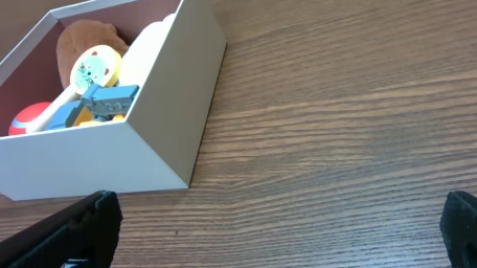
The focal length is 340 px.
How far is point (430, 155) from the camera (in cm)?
24.0
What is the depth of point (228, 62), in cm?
38.3
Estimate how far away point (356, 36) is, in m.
0.352
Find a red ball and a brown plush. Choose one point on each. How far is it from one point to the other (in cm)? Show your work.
Red ball: pixel (33, 110), depth ≈ 31.6 cm
Brown plush: pixel (87, 34), depth ≈ 34.9 cm
Offset in the image plane ≈ 8.3 cm
Depth offset = 34.9 - 31.6 = 3.3 cm
Total distance = sqrt(offset in the image plane^2 + depth offset^2) = sqrt(8.3^2 + 3.3^2) = 8.9 cm
